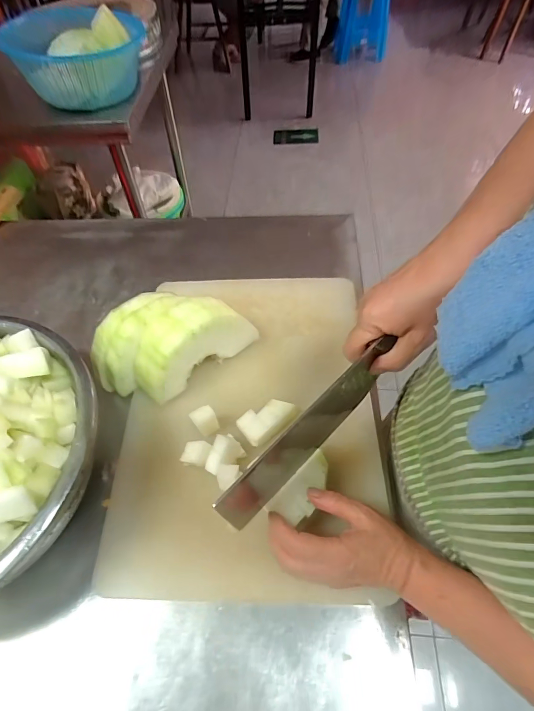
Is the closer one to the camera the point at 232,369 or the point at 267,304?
the point at 232,369

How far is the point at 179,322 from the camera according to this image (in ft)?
1.432

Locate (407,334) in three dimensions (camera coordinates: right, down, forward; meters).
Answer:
(0.116, -0.014, 0.319)

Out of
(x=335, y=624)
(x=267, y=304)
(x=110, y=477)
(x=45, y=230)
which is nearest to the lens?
(x=335, y=624)

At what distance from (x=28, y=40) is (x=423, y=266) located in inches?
54.81

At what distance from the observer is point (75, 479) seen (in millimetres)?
328

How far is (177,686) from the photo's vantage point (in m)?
0.307

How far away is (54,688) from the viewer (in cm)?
32.4

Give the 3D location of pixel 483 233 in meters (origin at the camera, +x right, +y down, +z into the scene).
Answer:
(0.165, -0.089, 0.309)

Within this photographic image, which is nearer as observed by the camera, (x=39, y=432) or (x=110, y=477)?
(x=39, y=432)

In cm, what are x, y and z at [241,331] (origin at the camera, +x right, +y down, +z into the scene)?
(-3.5, -2.6, 49.3)

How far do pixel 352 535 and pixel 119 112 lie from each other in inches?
50.40

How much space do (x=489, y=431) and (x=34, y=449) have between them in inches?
14.67

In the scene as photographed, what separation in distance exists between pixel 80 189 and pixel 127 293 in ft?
4.636

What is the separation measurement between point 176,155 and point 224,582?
2259mm

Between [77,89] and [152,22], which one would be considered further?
[152,22]

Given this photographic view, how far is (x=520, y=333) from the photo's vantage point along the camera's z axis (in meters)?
0.207

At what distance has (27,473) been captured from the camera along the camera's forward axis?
31.5 cm

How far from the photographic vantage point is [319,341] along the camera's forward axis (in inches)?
21.17

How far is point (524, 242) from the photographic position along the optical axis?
213 mm

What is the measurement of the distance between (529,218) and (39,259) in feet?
2.454

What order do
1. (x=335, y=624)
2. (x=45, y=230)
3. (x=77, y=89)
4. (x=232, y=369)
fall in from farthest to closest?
(x=77, y=89) > (x=45, y=230) > (x=232, y=369) > (x=335, y=624)

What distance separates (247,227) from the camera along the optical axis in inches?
28.82
